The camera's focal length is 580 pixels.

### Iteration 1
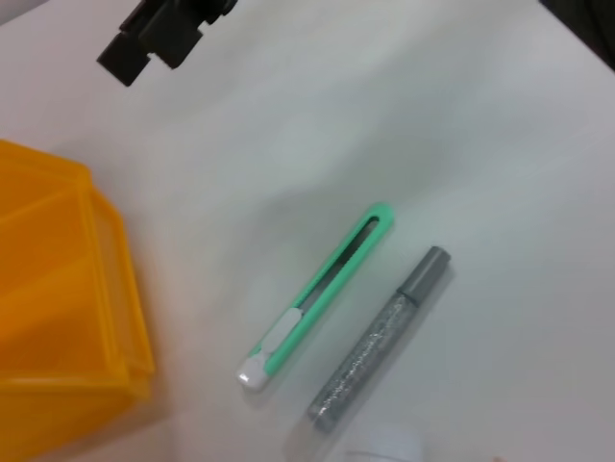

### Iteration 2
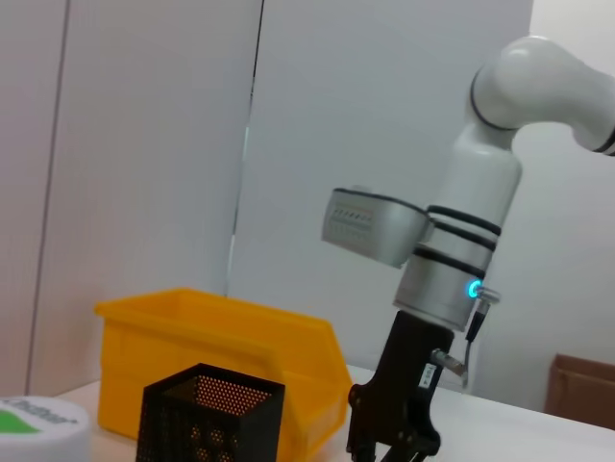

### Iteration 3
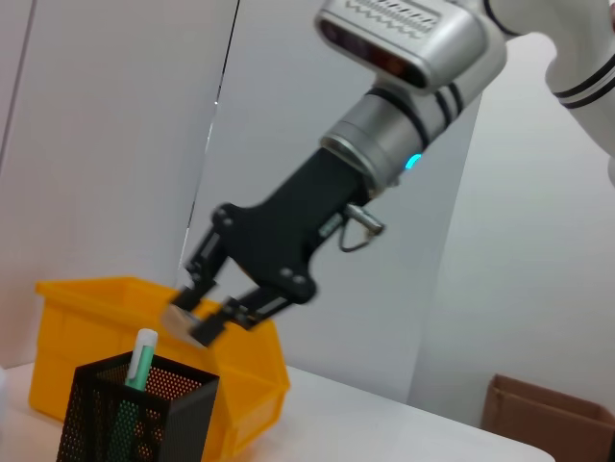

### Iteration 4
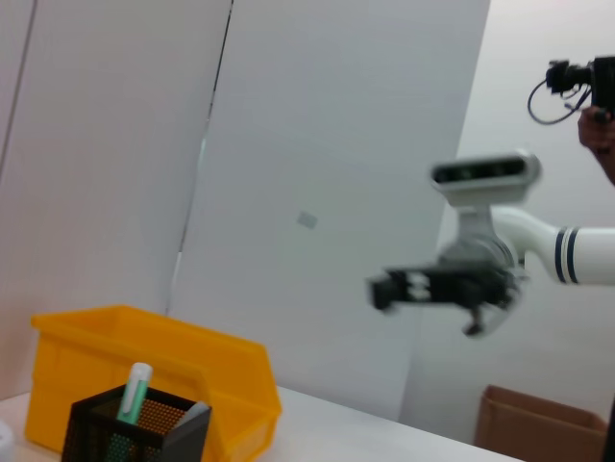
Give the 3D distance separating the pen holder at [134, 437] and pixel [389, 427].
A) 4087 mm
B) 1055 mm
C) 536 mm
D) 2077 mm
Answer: C
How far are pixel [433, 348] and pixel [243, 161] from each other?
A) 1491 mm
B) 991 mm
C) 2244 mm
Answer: C
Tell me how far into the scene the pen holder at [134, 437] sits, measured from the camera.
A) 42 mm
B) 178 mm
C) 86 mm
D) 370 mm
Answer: D
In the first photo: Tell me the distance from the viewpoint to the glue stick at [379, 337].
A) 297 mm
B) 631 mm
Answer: A
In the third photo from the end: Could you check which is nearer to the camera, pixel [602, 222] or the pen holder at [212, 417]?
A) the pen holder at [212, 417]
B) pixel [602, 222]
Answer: A
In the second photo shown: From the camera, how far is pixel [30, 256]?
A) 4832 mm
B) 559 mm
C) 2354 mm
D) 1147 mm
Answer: B
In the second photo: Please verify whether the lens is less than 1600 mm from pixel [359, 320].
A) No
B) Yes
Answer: B
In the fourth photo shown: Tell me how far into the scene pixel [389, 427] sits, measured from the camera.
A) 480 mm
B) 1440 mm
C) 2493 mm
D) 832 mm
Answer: D
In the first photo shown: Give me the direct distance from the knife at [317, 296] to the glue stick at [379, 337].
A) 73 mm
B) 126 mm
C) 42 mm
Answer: C
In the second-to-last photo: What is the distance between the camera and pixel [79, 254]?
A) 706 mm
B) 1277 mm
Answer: A
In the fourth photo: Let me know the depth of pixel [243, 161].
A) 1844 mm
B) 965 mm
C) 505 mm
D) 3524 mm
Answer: B
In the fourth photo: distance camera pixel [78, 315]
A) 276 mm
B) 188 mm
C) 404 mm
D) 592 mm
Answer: D
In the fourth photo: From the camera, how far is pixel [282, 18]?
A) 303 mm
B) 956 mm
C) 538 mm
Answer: B
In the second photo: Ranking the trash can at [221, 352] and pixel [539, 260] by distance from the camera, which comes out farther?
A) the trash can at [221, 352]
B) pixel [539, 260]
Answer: B
